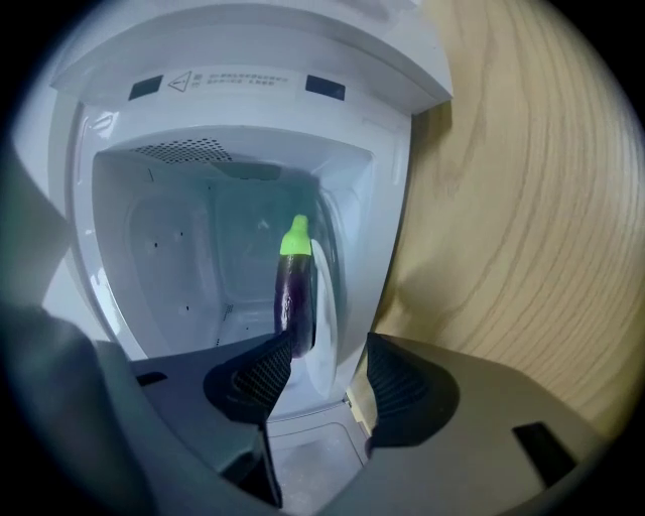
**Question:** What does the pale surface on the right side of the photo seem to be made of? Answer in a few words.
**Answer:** Light-coloured wood

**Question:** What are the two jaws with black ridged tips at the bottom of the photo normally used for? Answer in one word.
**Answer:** Gripping

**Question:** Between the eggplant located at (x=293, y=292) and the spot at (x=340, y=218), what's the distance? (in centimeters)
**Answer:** 7.9cm.

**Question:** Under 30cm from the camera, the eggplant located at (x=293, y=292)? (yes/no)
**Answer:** Yes.

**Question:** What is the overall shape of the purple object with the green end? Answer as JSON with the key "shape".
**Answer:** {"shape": "elongated"}

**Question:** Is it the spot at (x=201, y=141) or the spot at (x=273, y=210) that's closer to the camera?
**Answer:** The spot at (x=201, y=141).

